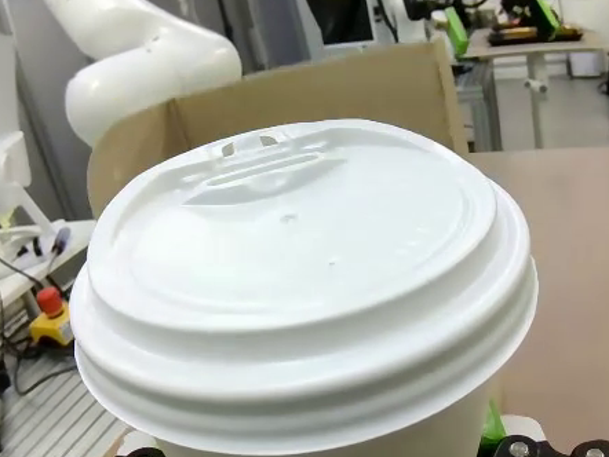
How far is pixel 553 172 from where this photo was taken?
58.5 centimetres

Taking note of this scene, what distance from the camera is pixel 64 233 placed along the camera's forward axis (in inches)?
35.12

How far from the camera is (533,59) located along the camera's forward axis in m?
1.677

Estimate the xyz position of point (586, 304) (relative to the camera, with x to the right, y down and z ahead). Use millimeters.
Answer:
(217, 57, 341)

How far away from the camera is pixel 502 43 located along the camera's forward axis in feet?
5.819

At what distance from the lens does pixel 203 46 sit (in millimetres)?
613

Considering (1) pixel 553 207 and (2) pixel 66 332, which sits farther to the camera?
(2) pixel 66 332

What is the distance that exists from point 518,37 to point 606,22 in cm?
466.4

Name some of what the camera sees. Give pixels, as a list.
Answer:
- cup (302, 284)

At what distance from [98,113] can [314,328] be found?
1.825ft

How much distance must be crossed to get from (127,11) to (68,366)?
525 millimetres

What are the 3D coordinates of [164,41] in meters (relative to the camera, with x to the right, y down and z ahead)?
(-0.178, -0.240, 0.596)

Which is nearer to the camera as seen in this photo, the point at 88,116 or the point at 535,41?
the point at 88,116

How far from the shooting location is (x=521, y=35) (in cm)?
176.4

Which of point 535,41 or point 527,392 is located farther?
point 535,41

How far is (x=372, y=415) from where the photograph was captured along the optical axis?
6.1 cm

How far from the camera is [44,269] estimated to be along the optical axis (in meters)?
0.795

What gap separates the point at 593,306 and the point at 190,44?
540 mm
